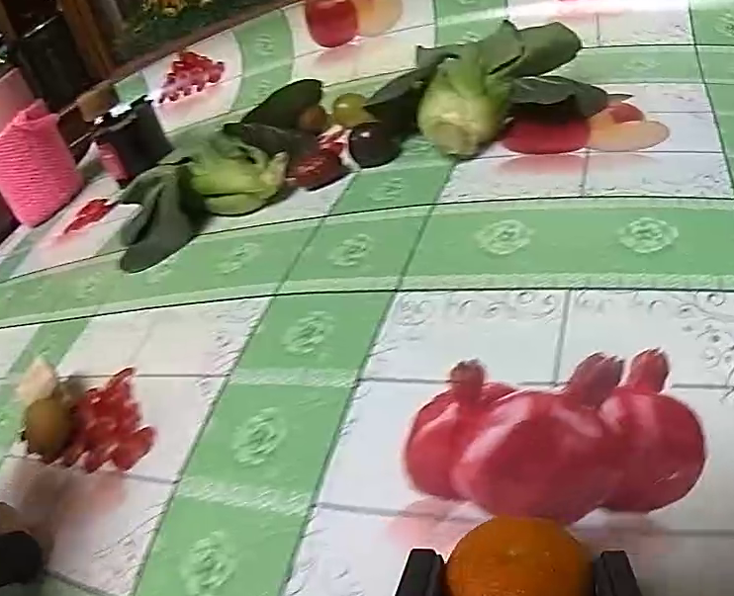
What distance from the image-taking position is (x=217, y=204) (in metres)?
0.346

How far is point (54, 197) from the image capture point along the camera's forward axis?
1.733 ft

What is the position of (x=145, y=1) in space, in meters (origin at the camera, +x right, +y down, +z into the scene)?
(-0.583, -0.746, 1.327)

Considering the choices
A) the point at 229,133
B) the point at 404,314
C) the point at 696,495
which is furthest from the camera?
the point at 229,133

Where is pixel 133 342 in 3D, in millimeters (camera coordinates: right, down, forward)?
(-117, 17, 287)

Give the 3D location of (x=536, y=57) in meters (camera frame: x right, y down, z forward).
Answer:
(0.088, -0.141, 0.322)

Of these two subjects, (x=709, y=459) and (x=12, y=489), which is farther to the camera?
(x=12, y=489)

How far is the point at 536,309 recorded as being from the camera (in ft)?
0.680

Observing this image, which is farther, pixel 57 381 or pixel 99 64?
pixel 99 64

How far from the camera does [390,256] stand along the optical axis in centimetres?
26.2

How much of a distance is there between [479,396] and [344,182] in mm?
185

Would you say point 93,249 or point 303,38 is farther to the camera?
point 303,38

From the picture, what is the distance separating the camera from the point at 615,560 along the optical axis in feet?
0.319

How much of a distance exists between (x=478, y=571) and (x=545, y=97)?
263mm

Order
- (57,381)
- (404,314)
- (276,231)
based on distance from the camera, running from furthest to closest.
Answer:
(276,231) → (57,381) → (404,314)

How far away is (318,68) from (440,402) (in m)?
0.398

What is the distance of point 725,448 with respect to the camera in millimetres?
141

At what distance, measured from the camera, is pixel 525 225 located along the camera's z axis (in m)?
0.248

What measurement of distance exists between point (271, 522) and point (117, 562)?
64 mm

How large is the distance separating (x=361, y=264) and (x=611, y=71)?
0.227m

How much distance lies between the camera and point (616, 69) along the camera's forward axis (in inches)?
14.09

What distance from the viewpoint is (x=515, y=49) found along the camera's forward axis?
321 mm

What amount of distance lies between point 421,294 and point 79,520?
0.532 ft
